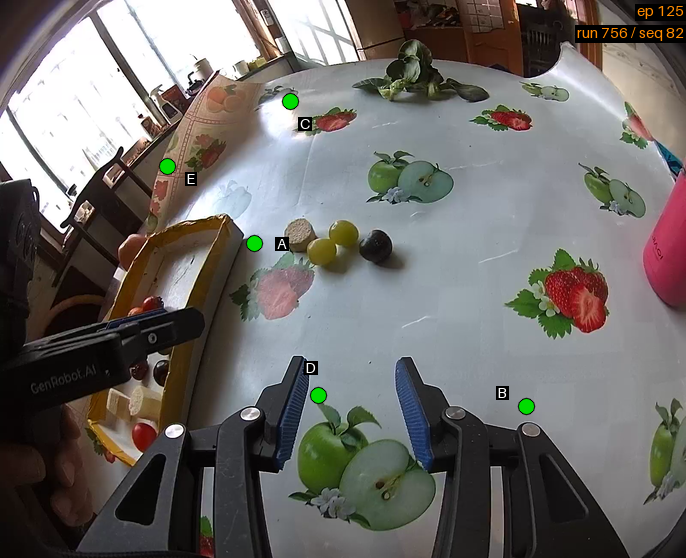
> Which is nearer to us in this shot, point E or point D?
Point D.
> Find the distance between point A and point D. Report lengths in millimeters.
191 millimetres.
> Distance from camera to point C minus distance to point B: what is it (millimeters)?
258 millimetres.
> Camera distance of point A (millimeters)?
286 millimetres.
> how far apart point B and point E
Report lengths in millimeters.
612 millimetres.
